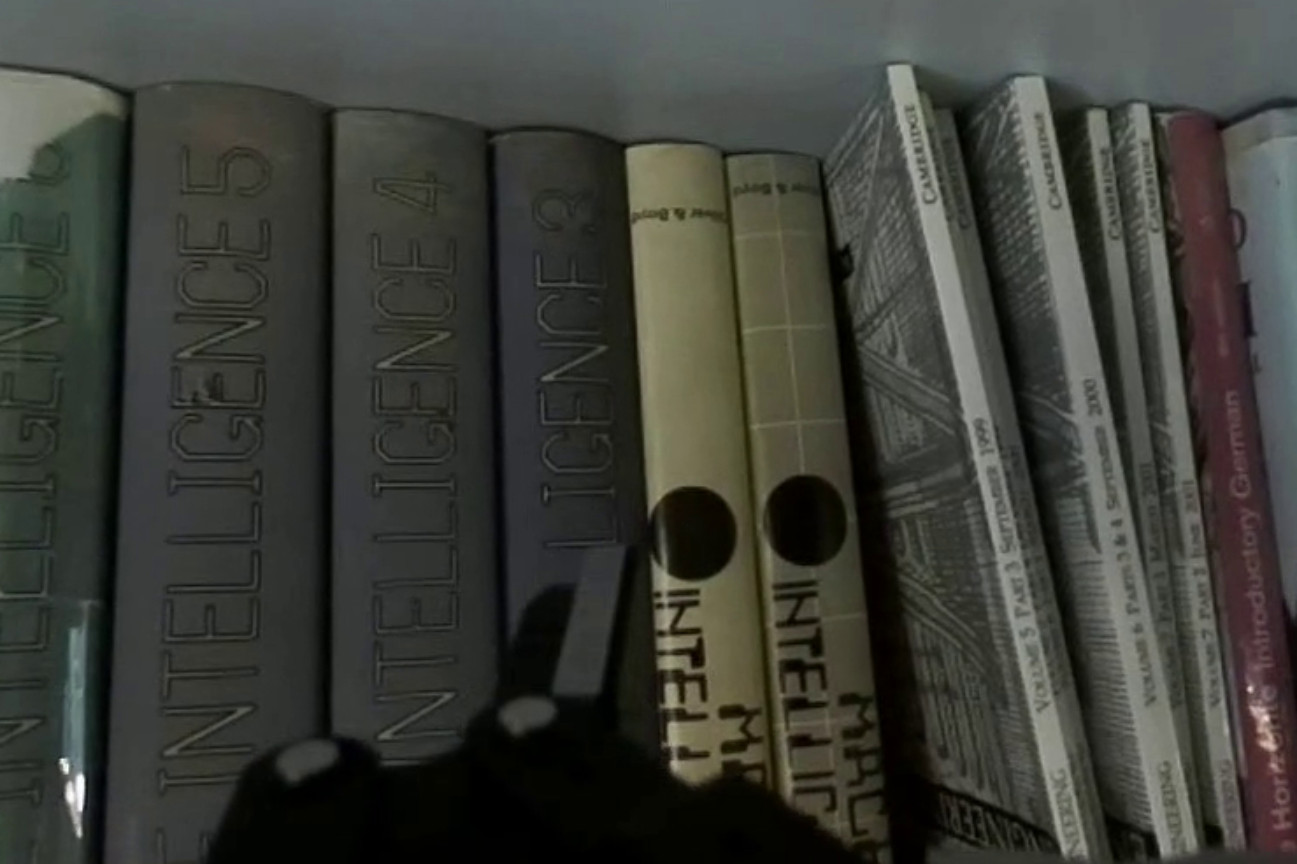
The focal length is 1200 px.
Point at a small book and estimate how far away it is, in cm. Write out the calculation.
Pixel: (783, 266)
Endpoints: (755, 514), (852, 506)
Apparent size = sqrt((852 - 755)^2 + (514 - 506)^2) = 97 px
True size ≈ 2.6 cm
Depth = focal length * true size / apparent size = 1200 * 2.6 / 97 = 32.2 cm
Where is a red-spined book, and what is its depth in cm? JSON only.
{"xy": [1227, 438], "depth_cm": 28.8}
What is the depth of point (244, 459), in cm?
26.5
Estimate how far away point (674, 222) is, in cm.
31.0
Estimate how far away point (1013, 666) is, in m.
0.265
